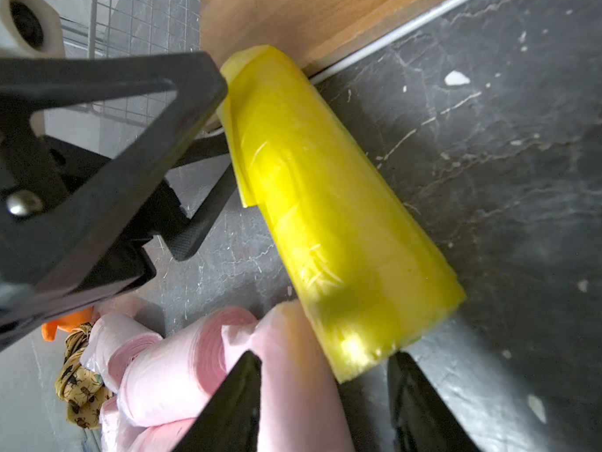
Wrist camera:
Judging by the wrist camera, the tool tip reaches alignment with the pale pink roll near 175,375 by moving down.
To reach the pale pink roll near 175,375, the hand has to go left.
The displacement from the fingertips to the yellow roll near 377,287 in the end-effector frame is 1.4 cm right, 2.4 cm up and 0.7 cm forward.
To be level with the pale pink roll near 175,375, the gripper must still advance 4.4 cm.
